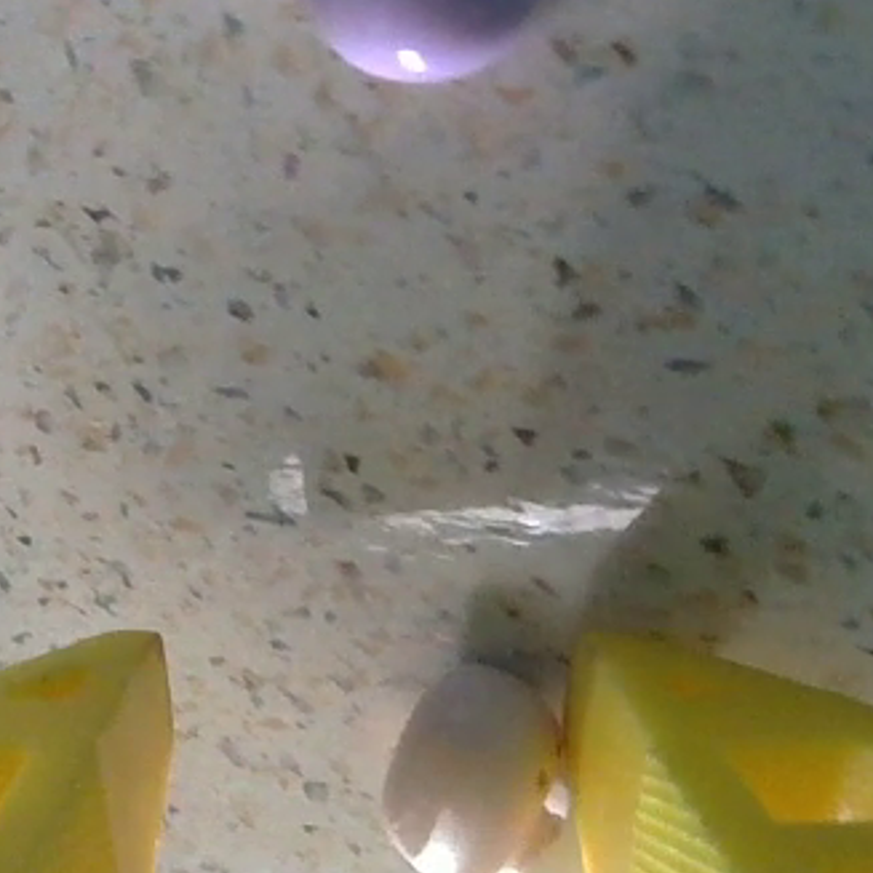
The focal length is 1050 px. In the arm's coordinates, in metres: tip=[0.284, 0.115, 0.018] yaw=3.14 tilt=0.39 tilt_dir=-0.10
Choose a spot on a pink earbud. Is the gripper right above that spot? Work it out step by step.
Pink earbud: at (468, 775)
Going straight down, the gripper lands at: (403, 614)
Gap right in the image ≈ 0.010 m
Gap up in the image ≈ -0.007 m
Image right, in the arm's axes = (cos(yaw), sin(yaw)) = (cos(3.14), sin(3.14)) = (-1.000, 0.002)
Image up, in the arm's axes = (-sin(yaw), cos(yaw)) = (-0.002, -1.000)
Move = gap right * image right + gap up * image up = 0.010 * (-1.000, 0.002) + (-0.007) * (-0.002, -1.000) = (-0.010, 0.007) m
Target = tip + move = (0.284, 0.115) + (-0.010, 0.007) = (0.274, 0.122) m
Distance to move = sqrt((-0.010)^2 + 0.007^2) = 0.012 m
Lined up (within 0.02 m)? 0.012 < 0.02, so yes
